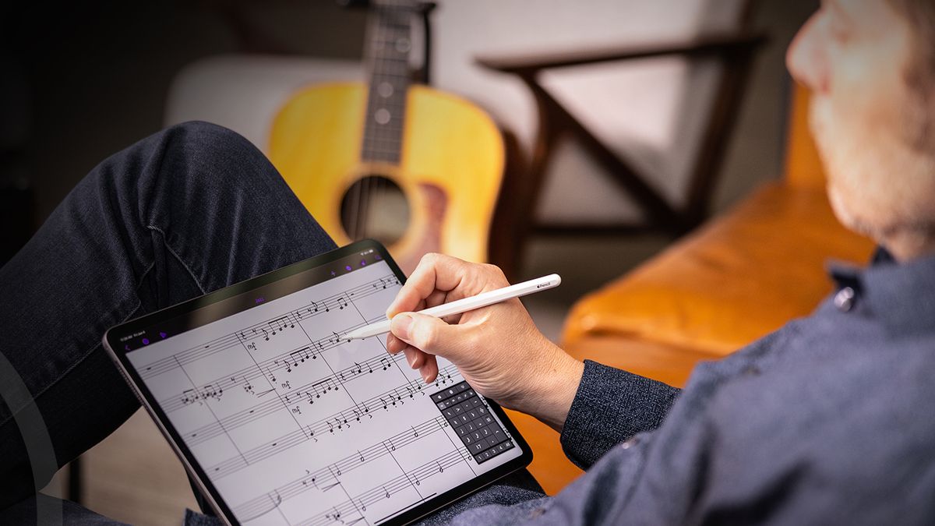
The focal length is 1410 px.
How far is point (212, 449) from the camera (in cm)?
107.4
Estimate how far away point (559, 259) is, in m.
2.369
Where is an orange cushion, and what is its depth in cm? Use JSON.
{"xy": [726, 276], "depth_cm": 159.2}
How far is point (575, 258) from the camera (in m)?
2.372
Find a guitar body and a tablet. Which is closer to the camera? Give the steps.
Guitar body: pixel (421, 171), depth ≈ 186.8 cm
Tablet: pixel (309, 401), depth ≈ 110.1 cm
Comparison: 110.1 < 186.8
Answer: tablet
